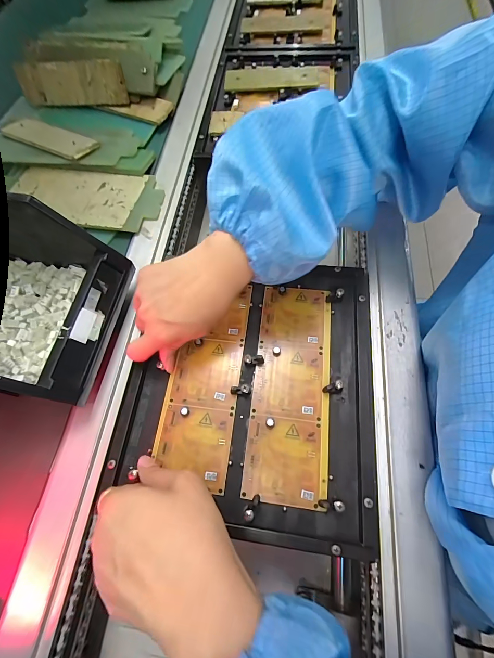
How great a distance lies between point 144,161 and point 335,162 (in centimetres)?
29.4

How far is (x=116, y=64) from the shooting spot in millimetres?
418

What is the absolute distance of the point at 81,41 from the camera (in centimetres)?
43.6

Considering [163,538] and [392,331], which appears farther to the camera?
[392,331]

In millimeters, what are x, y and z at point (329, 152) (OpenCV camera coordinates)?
(62, -135, 230)

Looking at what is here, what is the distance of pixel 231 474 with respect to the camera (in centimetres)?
27.2

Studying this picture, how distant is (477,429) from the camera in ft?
0.57

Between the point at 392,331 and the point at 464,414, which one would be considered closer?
the point at 464,414

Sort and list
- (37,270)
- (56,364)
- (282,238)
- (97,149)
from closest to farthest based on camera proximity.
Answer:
(282,238) → (56,364) → (37,270) → (97,149)

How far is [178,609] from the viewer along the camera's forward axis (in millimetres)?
159

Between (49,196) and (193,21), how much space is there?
533 mm

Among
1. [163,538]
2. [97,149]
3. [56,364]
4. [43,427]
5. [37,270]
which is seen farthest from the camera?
[97,149]

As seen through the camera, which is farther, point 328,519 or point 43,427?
point 43,427

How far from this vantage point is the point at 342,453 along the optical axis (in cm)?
27.4

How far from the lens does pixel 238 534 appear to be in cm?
24.8

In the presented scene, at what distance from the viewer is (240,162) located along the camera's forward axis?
0.753ft

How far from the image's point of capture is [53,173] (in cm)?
39.8

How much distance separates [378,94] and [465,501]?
0.927ft

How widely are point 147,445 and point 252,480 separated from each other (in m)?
0.10

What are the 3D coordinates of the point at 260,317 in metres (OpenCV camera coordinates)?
(0.014, -0.013, 0.331)

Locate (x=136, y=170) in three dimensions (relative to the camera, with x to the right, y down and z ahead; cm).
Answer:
(-14.9, -21.2, 40.0)

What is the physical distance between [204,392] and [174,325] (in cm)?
8.1

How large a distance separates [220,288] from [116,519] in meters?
0.18
